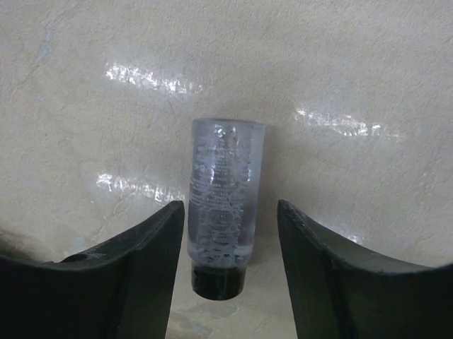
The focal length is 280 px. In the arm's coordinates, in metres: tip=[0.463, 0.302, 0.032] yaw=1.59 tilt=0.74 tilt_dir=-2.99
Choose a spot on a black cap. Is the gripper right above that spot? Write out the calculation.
Black cap: pixel (214, 284)
Where the gripper would land: (229, 207)
Offset right in the image ≈ -0.005 m
Offset up in the image ≈ -0.035 m
Image right, in the arm's axes = (cos(yaw), sin(yaw)) = (cos(1.59), sin(1.59)) = (-0.019, 1.000)
Image up, in the arm's axes = (-sin(yaw), cos(yaw)) = (-1.000, -0.019)
Move = offset right × image right + offset up × image up = -0.005 × (-0.019, 1.000) + (-0.035) × (-1.000, -0.019) = (0.035, -0.004) m
New position = tip + move = (0.463, 0.302) + (0.035, -0.004) = (0.498, 0.298) m
Distance to move = √(0.035² + (-0.004)²) = 0.035 m
Lined up (within 0.02 m)? 0.035 ≥ 0.02, so no
